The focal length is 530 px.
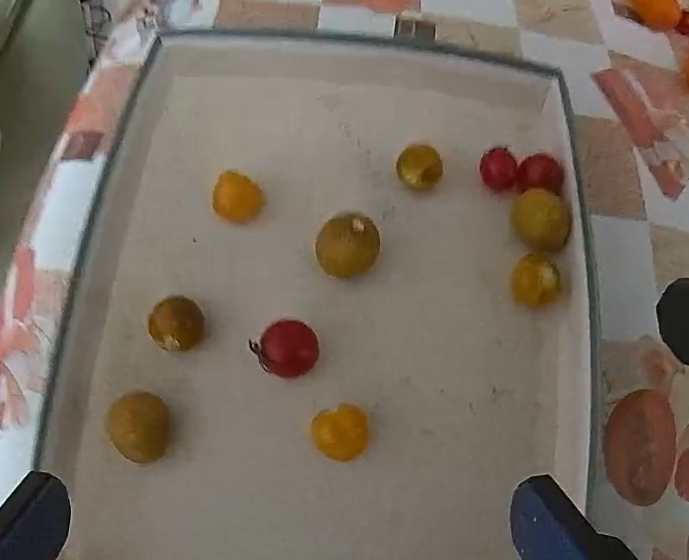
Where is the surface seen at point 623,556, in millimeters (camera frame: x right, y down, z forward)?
(50, 46, 74)

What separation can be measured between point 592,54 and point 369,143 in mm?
177

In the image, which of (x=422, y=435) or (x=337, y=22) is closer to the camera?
(x=422, y=435)

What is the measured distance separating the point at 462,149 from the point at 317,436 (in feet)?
0.52

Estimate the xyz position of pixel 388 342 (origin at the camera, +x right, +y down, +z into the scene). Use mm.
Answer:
(19, 26, 221)

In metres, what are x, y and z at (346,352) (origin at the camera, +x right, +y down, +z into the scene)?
(0.001, 0.030, 0.219)

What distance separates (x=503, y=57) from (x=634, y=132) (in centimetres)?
9.9

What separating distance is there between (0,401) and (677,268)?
34.5 centimetres

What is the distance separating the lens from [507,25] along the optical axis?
305 mm

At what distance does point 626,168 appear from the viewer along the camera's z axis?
0.27 meters

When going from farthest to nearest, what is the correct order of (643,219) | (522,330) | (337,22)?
(337,22) > (643,219) > (522,330)

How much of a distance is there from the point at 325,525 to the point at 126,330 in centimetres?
11.9

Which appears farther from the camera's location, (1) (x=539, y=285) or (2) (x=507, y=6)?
(2) (x=507, y=6)

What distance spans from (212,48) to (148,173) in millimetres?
74

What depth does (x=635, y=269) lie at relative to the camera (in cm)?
24.3

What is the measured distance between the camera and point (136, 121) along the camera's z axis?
235 millimetres

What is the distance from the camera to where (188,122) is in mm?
262

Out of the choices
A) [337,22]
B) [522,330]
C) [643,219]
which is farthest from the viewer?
[337,22]

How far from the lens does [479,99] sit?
0.27 m

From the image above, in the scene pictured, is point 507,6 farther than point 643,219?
Yes

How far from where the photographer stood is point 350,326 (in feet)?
0.73

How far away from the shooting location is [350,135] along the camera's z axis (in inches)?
10.23

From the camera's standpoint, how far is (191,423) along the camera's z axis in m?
0.20
